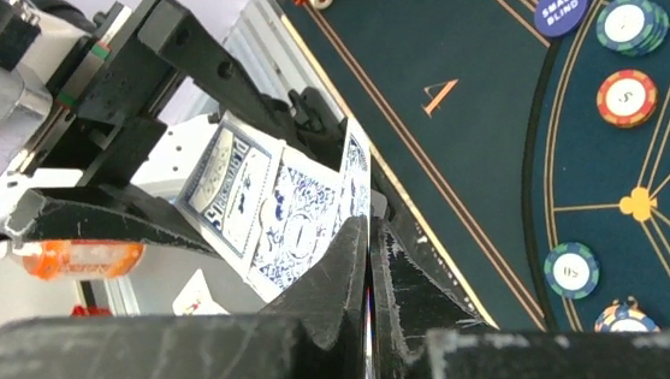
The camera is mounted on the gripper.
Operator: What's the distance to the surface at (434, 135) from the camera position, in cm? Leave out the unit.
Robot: 49.5
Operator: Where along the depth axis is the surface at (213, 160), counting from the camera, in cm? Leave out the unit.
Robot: 29.1
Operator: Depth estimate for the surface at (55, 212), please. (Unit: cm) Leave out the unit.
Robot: 22.1
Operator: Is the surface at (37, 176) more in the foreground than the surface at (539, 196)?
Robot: Yes.
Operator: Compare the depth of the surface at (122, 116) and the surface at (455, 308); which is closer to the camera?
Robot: surface at (455, 308)
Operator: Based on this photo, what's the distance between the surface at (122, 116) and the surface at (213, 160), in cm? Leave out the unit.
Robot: 6.0
